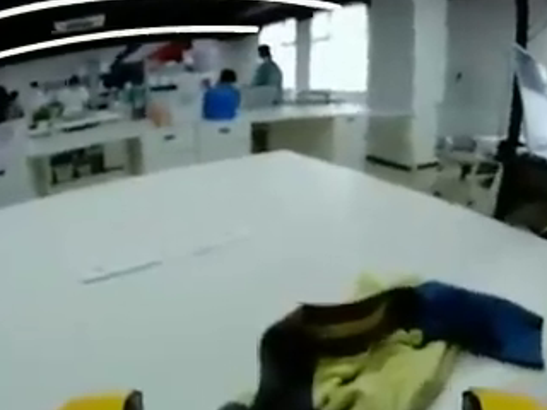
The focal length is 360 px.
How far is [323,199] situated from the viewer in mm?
797

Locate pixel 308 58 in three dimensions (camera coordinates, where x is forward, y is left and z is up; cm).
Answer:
(596.9, -57.1, 256.0)

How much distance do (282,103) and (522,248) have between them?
13.134ft

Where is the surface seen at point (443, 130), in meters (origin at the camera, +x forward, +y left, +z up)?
(4.478, -2.272, 1.054)

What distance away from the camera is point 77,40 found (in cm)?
536.4

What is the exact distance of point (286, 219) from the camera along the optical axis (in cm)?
68.1

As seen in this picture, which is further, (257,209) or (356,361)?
(257,209)

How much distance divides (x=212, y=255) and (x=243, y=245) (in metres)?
0.057

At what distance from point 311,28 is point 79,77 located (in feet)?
13.487

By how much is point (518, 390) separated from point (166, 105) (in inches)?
99.15

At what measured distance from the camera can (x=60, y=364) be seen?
1.028 ft

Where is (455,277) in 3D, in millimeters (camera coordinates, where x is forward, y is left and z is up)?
(455, -254, -98)

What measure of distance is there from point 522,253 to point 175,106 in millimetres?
2351

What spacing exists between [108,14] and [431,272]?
22.072ft

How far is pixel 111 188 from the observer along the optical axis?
3.114 ft

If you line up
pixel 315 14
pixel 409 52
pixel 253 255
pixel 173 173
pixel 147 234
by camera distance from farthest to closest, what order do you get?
pixel 315 14
pixel 409 52
pixel 173 173
pixel 147 234
pixel 253 255

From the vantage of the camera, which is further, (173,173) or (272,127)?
(272,127)

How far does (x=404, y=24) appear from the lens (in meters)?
3.844

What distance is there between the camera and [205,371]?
1.033ft

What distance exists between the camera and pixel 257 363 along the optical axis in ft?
1.069

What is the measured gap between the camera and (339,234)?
0.606 metres

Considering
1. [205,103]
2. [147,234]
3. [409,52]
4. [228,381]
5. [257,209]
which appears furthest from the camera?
[409,52]

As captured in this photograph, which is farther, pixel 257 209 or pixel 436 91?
pixel 436 91
